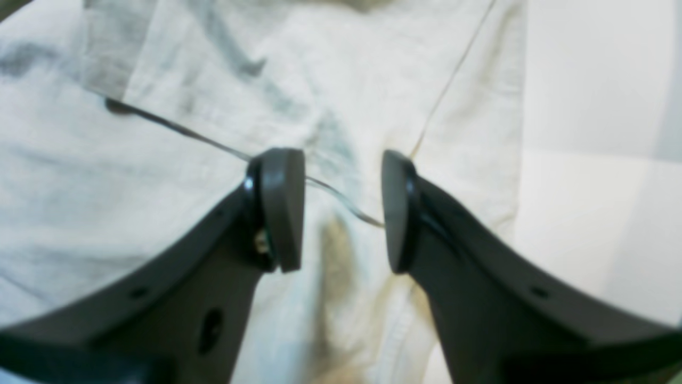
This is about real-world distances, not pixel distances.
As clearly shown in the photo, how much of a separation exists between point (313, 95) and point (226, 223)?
0.318 ft

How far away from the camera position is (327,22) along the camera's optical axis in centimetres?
15.2

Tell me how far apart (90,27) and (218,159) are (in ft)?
0.285

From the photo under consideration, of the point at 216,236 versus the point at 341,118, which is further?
the point at 341,118

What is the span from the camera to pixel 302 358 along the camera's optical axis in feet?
0.510

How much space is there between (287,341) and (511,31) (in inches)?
8.32

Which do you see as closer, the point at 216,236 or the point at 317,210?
the point at 216,236

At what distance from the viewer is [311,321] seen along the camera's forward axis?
0.154 metres

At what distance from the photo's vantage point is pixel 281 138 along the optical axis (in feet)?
0.497

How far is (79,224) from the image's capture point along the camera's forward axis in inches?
5.69

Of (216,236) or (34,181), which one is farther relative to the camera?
(34,181)

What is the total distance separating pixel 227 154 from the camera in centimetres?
15.1

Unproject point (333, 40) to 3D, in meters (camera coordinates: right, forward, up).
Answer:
(-0.004, 0.153, 0.080)

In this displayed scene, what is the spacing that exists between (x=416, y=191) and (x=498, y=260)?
32mm

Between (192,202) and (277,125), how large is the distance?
0.195 ft

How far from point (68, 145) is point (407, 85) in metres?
0.175

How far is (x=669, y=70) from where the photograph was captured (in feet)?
0.573

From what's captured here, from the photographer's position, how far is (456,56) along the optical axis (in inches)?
6.36

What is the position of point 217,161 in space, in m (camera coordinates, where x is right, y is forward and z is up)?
(-0.065, 0.151, 0.016)

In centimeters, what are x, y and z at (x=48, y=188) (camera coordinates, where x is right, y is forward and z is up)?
(-14.5, 14.3, 0.2)

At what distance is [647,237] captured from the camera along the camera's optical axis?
18.1 cm
